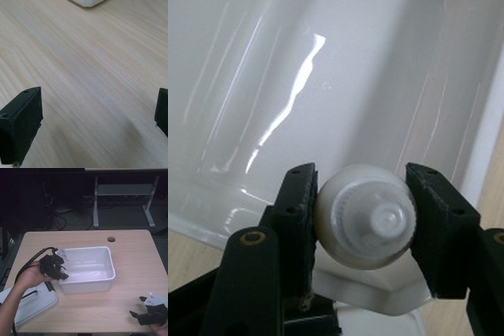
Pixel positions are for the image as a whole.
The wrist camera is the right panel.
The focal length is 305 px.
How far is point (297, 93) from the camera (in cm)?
24.9
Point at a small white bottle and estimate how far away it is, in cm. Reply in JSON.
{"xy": [364, 217], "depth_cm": 8.1}
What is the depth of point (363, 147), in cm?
24.1
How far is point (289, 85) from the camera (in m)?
0.250
